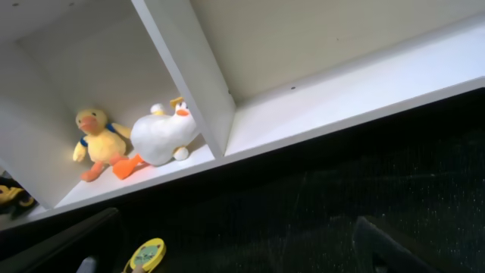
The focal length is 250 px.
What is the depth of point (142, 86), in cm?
46.0
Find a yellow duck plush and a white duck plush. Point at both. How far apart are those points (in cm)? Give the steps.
Yellow duck plush: at (101, 141), depth ≈ 45.6 cm
White duck plush: at (164, 133), depth ≈ 35.2 cm
Difference in the image plane ≈ 14.8 cm
Depth difference = 45.6 − 35.2 = 10.4 cm
Straight-line distance = √(difference in the image plane² + depth difference²) = √(14.8² + 10.4²) = 18.1 cm
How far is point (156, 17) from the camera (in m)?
0.271
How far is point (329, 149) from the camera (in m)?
0.403
